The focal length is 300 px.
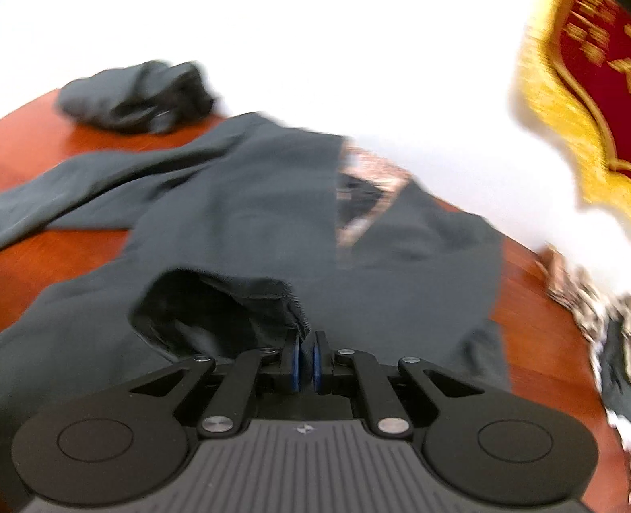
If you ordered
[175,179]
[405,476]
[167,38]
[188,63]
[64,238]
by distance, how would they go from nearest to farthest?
[405,476] → [64,238] → [175,179] → [188,63] → [167,38]

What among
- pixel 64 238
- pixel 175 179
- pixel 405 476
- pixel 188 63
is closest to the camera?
pixel 405 476

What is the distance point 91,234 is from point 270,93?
1.387 feet

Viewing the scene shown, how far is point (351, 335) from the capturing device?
0.865 feet

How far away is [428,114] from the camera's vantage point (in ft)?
1.60

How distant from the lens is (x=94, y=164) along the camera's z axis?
293mm

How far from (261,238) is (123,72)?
14.85 inches

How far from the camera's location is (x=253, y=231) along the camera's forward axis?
32.2 centimetres

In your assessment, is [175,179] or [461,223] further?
[461,223]

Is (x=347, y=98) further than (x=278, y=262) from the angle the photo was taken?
Yes

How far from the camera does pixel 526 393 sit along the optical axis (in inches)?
12.10

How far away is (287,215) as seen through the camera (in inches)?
13.64

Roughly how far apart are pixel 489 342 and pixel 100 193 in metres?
0.49

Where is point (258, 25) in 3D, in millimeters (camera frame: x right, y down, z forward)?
(-102, -433, 436)

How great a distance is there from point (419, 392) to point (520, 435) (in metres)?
0.03

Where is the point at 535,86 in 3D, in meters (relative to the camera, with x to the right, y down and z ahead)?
(0.381, -0.296, 0.355)

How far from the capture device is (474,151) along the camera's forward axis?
1.667 feet

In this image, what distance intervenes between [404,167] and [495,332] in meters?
0.37

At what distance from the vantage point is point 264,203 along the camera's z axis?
0.35 metres

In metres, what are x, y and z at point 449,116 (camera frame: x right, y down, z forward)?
(0.249, -0.261, 0.479)

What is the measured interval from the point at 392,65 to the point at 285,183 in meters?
0.31

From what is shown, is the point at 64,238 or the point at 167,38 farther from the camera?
the point at 167,38

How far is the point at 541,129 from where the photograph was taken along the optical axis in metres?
0.43
